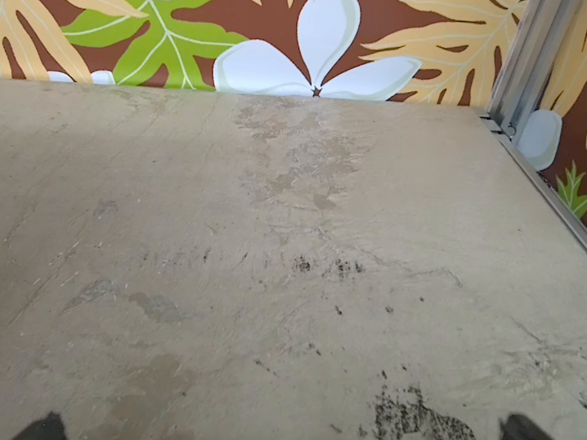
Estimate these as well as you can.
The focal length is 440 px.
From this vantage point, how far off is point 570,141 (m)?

0.45 metres

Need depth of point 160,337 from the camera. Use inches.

9 inches

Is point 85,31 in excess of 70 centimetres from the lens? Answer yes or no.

No

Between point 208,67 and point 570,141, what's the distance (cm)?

38 centimetres

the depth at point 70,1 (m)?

0.42 metres

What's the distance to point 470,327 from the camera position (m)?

0.27 metres

